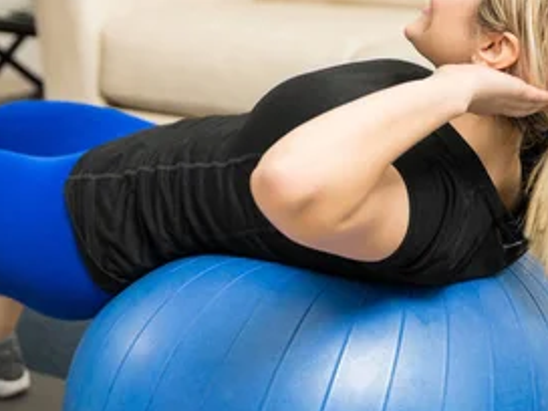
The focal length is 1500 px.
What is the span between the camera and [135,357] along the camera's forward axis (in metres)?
1.62

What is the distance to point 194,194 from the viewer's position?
176cm

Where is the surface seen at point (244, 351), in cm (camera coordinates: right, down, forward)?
(-3, 15, 157)

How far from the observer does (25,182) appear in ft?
6.16

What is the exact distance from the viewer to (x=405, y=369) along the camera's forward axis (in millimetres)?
1541

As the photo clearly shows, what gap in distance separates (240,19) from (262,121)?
1690 millimetres

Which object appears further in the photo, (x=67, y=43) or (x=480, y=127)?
(x=67, y=43)

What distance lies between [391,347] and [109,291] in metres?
0.45

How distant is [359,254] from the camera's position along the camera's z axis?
1.53 metres

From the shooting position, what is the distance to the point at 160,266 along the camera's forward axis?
1.80 metres

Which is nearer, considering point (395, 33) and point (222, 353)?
point (222, 353)

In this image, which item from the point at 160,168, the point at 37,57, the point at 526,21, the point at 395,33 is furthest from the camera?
the point at 37,57

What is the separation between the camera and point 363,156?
4.67ft

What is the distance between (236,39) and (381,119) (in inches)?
70.7

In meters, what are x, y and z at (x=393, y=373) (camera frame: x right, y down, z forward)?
(0.12, 0.17, 1.54)

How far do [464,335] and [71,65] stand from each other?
78.2 inches

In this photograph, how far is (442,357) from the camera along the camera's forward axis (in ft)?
5.11

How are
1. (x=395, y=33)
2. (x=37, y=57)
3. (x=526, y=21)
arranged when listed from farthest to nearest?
(x=37, y=57) > (x=395, y=33) > (x=526, y=21)

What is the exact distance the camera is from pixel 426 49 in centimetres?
164

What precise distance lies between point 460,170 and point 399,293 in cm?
15

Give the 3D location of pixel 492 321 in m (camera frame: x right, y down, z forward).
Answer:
(0.23, 0.12, 1.62)

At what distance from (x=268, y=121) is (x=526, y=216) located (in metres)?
0.31

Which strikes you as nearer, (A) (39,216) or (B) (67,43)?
(A) (39,216)
